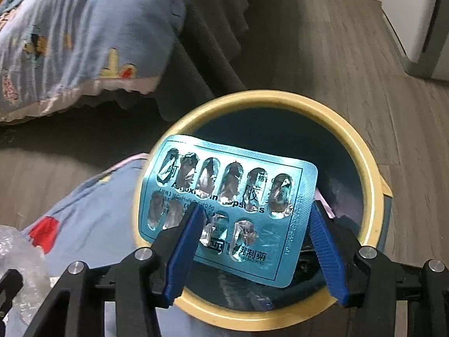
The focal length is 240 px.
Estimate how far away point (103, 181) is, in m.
0.29
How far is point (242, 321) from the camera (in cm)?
16.7
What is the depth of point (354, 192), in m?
0.25
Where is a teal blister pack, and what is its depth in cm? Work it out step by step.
Pixel: (255, 197)
Opposite edges: (209, 265), (238, 147)
Size in the image = sqrt((238 - 209)**2 + (265 - 147)**2) = 122 px
Real size ~ 6.6 cm
Depth = focal length * real size / size in the image = 240 * 6.6 / 122 = 13.0 cm
